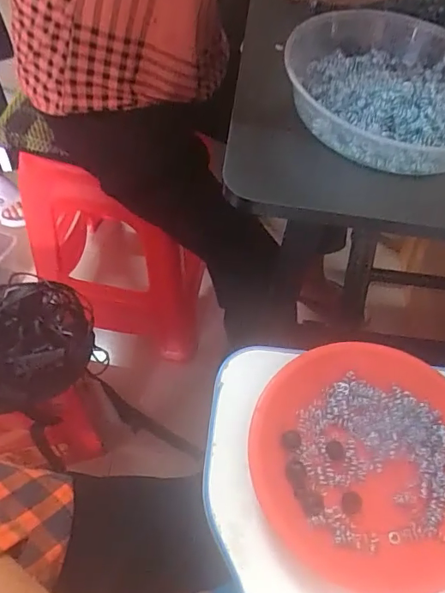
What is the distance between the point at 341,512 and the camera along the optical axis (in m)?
0.347

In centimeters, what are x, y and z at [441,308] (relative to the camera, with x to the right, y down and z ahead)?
(59.4, 3.2, 125.4)

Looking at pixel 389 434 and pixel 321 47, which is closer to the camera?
pixel 389 434

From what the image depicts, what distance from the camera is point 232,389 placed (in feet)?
1.367

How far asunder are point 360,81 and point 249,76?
0.204 m

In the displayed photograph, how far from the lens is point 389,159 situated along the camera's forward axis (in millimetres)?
439

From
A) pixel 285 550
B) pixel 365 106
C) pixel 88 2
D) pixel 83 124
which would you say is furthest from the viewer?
pixel 83 124

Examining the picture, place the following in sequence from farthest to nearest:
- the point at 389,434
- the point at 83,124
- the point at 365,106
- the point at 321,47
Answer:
the point at 83,124 > the point at 321,47 > the point at 365,106 > the point at 389,434

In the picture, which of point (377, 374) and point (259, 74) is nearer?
point (377, 374)

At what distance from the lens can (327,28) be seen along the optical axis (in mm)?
542

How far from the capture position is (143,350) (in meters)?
1.102

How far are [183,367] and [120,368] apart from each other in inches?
5.68

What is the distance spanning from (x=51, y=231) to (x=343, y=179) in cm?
57.8

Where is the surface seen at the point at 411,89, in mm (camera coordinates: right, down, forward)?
(180, -196, 459)

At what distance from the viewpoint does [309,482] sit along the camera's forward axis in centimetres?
36.0

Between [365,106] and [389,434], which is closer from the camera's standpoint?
[389,434]

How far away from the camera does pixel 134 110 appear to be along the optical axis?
0.675 meters

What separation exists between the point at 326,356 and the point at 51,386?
0.464m

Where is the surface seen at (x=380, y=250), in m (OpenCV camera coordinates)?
(0.183, -0.053, 0.548)

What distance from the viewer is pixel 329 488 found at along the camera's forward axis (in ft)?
1.174

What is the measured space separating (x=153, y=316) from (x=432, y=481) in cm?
76.2

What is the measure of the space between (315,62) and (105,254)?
2.990 feet

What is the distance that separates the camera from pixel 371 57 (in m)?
0.551
